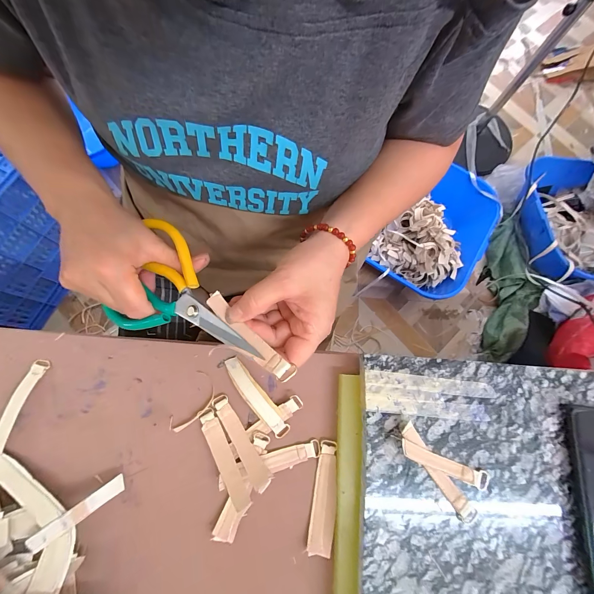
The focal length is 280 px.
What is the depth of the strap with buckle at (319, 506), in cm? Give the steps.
Opposite edges: (331, 441), (318, 556)
Real size ≈ 11.4 cm
Apparent size = sqrt((331 - 318)^2 + (556 - 441)^2) = 116 px
Depth = focal length * real size / apparent size = 280 * 11.4 / 116 = 27.5 cm
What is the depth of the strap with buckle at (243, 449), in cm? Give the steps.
Opposite edges: (220, 396), (266, 488)
Real size ≈ 10.2 cm
Apparent size = sqrt((266 - 220)^2 + (488 - 396)^2) = 103 px
Depth = focal length * real size / apparent size = 280 * 10.2 / 103 = 27.7 cm
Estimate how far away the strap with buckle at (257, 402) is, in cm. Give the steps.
Opposite edges: (225, 360), (285, 434)
Real size ≈ 10.0 cm
Apparent size = sqrt((285 - 225)^2 + (434 - 360)^2) = 95 px
Depth = focal length * real size / apparent size = 280 * 10.0 / 95 = 29.5 cm
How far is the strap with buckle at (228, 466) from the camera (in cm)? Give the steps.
Opposite edges: (205, 413), (245, 511)
Real size ≈ 10.3 cm
Apparent size = sqrt((245 - 205)^2 + (511 - 413)^2) = 106 px
Depth = focal length * real size / apparent size = 280 * 10.3 / 106 = 27.2 cm
